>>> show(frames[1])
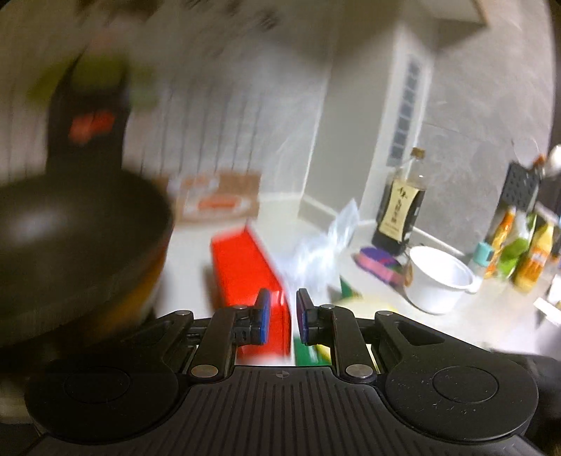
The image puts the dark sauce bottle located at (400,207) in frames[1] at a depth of 58 centimetres.
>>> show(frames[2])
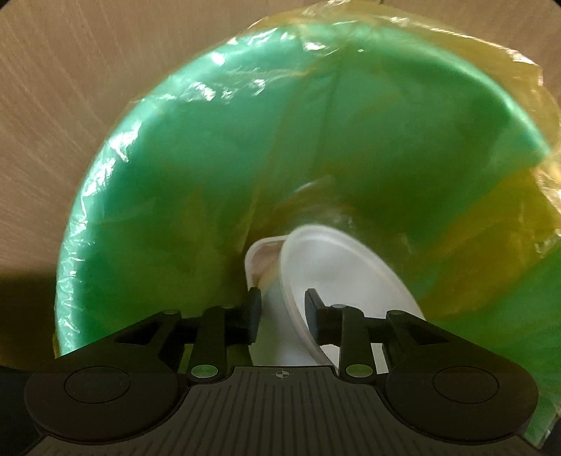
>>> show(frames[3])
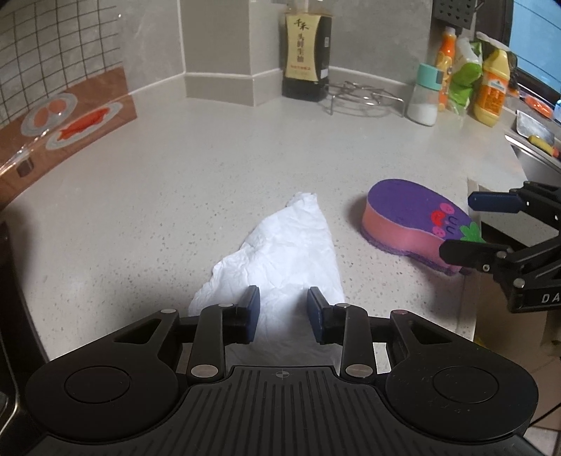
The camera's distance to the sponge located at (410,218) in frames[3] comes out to 18 centimetres.
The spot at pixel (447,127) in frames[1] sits 55 centimetres from the camera.
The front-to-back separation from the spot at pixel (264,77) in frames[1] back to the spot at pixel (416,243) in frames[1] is 13 centimetres.
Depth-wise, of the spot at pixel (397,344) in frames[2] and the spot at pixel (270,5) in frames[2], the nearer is the spot at pixel (397,344) in frames[2].
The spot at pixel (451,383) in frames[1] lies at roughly 5 centimetres from the camera.
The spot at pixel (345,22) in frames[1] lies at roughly 52 centimetres from the camera.
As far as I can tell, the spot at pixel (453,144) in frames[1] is 55 centimetres from the camera.
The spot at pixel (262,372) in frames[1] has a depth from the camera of 6 centimetres.
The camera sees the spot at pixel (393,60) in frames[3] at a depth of 42 centimetres.
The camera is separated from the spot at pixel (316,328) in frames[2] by 10 centimetres.
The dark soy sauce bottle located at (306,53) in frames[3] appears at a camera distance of 40 centimetres.
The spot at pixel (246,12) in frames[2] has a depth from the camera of 11 centimetres.
